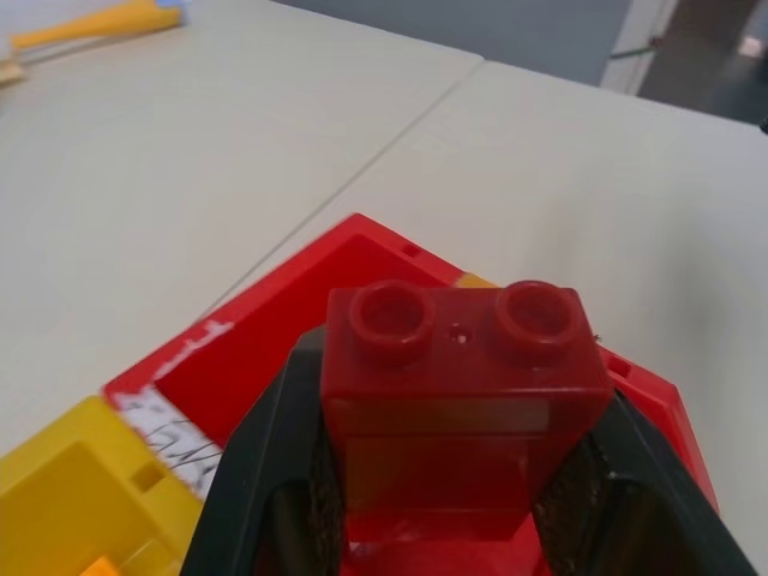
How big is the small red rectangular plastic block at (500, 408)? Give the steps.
Actual span ≈ 3.7 cm
Opposite edges: (324, 411), (604, 407)
Apparent span = sqrt((604 - 324)^2 + (411 - 407)^2) = 280 px
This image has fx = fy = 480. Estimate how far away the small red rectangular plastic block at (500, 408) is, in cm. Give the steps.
Depth = focal length * actual span / apparent span = 480 * 3.7 / 280 = 6.3 cm
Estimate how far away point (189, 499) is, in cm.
11.7
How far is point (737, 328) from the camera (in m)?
0.28
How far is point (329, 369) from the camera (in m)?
0.06
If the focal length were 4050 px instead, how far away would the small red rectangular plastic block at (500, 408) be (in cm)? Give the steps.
Depth = focal length * actual span / apparent span = 4050 * 3.7 / 280 = 53.5 cm
